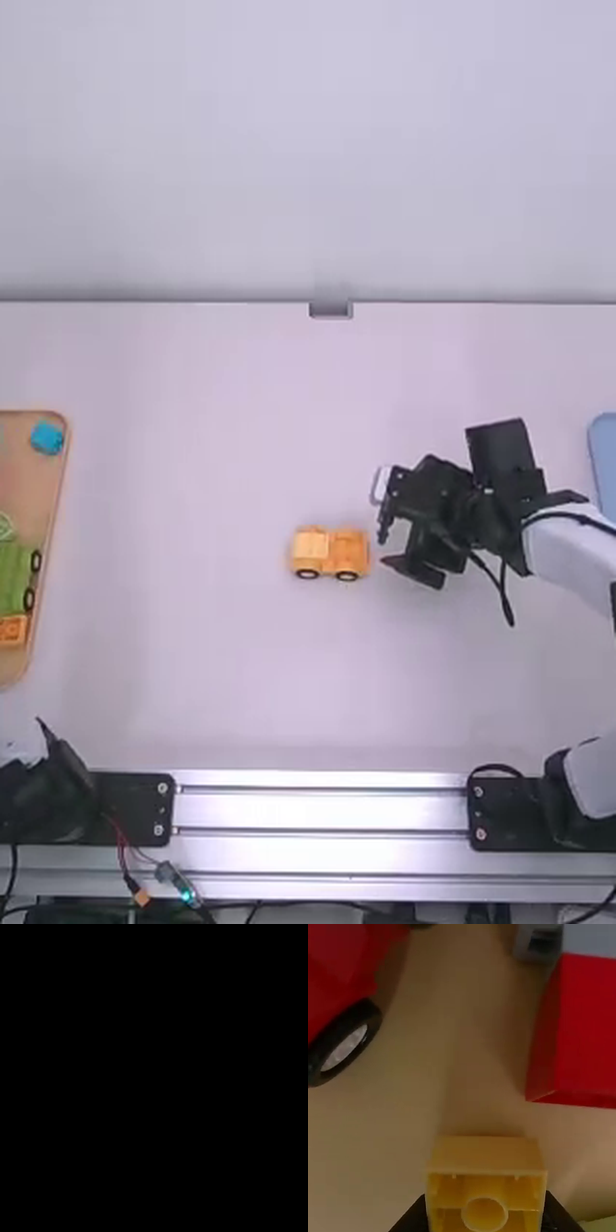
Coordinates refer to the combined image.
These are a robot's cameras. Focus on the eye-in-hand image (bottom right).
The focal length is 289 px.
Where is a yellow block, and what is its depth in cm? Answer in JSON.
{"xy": [486, 1156], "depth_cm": 8.0}
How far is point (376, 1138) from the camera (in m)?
0.10
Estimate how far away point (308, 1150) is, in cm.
10.1
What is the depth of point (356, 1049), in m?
0.08
